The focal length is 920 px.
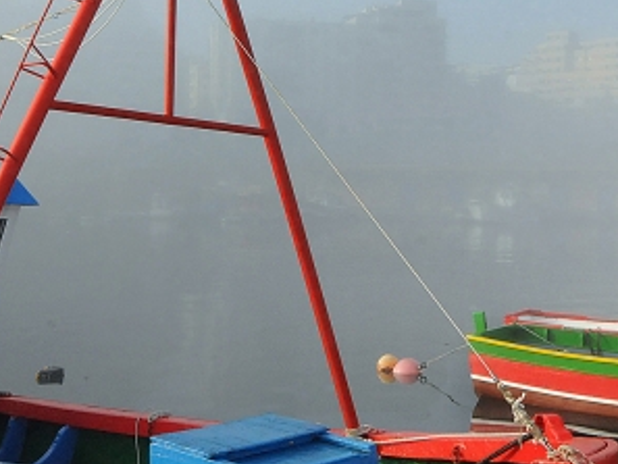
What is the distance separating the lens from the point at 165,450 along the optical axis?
7.71m

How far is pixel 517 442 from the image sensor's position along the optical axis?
853 centimetres

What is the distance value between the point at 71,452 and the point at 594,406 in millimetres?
13613

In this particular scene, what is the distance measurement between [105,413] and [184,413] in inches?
553

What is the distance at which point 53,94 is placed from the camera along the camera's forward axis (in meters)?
7.96

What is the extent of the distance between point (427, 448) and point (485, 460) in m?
0.71

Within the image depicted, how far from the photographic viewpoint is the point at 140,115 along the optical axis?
27.3ft

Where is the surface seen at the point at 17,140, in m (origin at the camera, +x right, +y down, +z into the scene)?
(-2.33, -0.76, 7.80)

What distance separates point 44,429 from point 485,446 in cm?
599

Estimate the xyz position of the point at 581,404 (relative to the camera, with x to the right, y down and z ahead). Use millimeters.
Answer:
(6532, 4126, 21617)

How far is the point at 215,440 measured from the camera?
7.63 metres

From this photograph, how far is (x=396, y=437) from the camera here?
31.2ft

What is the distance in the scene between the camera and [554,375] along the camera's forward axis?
869 inches

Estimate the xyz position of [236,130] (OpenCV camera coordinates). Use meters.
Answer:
(-0.68, -1.00, 8.97)

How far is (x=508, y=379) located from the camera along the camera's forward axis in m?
23.6

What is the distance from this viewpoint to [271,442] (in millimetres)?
7609
